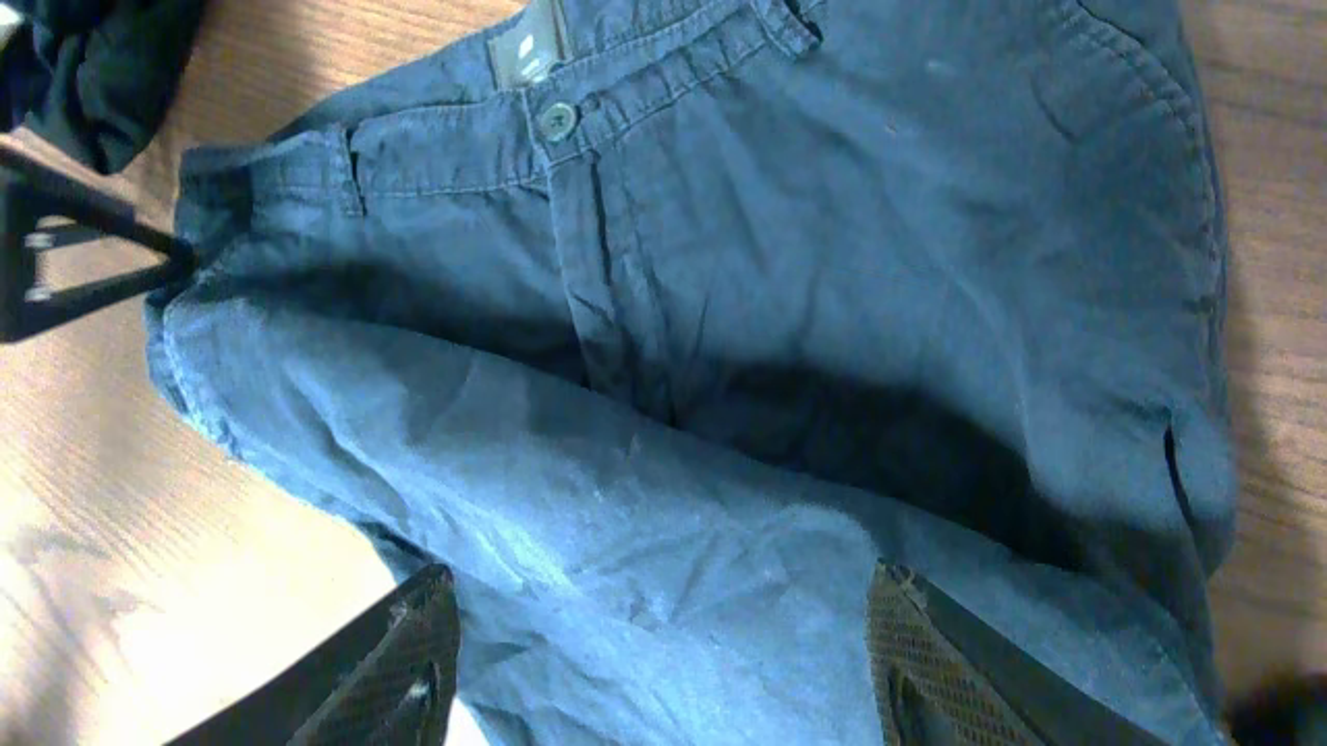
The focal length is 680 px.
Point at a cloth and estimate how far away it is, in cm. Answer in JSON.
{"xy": [697, 324], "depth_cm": 26.5}
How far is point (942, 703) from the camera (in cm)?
7.2
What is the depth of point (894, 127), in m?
0.235
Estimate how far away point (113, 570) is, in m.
0.413
